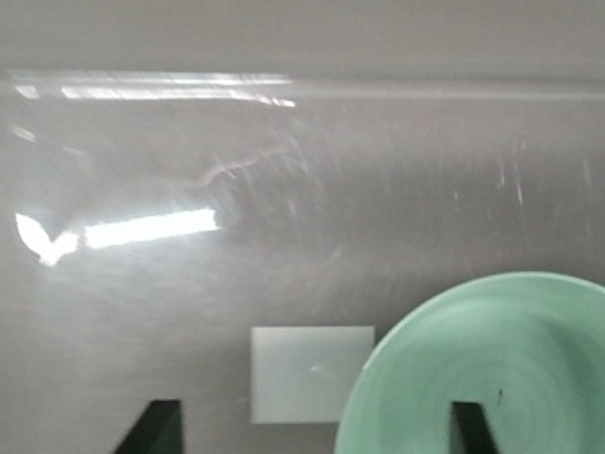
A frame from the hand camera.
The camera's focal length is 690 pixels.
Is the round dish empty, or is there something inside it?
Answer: The part of the dish in view looks empty apart from a small dark mark, with a gripper finger in front of it.
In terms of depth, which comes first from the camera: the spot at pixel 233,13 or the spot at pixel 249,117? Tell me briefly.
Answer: The spot at pixel 233,13, by the look of it.
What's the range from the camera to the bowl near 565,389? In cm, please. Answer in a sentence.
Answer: Its depth is about 25.6 centimeters.
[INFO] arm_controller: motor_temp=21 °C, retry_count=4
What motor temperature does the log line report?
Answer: 21 °C
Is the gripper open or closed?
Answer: It is open.
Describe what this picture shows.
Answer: A pale green bowl and a plain whitish square sit on a shiny, scratched grey metal surface with bright light reflections, and two dark gripper fingers show at the bottom edge.
